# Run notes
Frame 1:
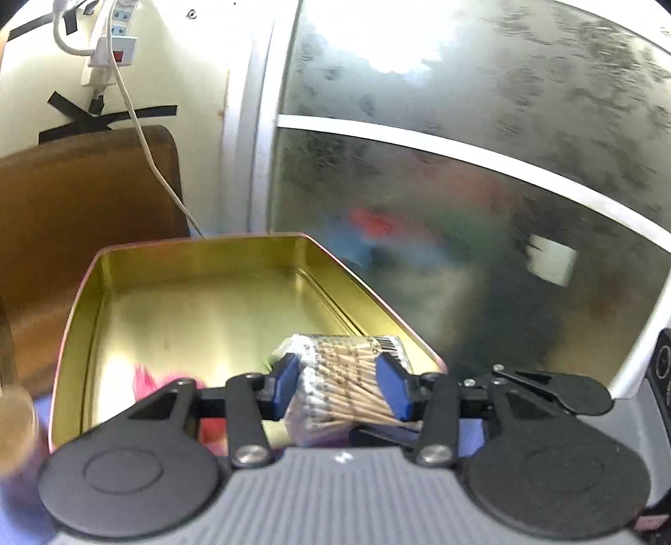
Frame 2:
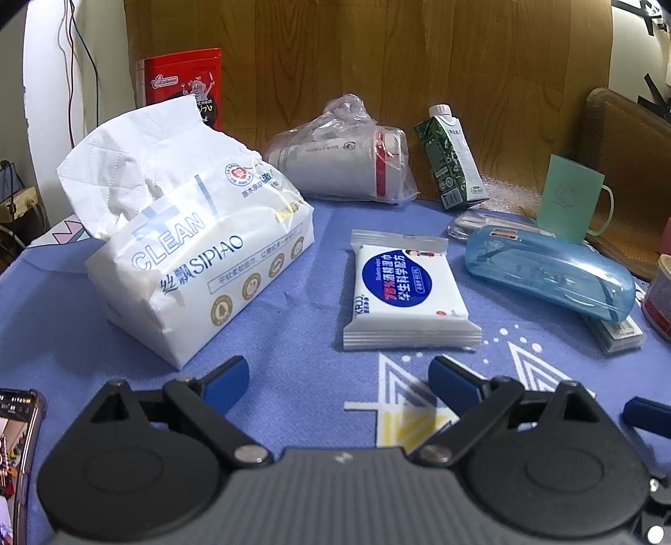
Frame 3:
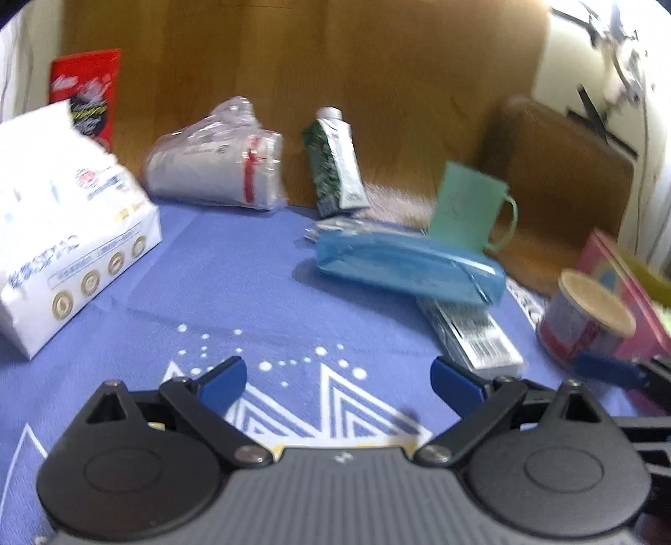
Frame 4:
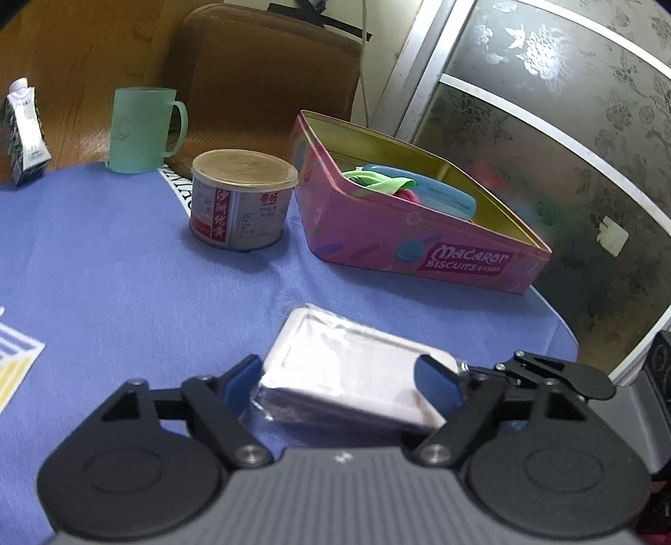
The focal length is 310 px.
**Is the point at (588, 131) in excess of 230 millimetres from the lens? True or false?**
true

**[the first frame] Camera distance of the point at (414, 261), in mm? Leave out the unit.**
458

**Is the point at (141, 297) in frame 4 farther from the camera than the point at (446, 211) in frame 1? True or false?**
false

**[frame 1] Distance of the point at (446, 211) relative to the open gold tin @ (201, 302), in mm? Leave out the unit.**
348

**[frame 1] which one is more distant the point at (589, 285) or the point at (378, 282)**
point at (378, 282)

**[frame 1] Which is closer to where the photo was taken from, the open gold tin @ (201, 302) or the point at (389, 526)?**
point at (389, 526)

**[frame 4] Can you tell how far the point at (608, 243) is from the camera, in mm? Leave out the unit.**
416

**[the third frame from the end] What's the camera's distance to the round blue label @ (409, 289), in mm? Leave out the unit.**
191

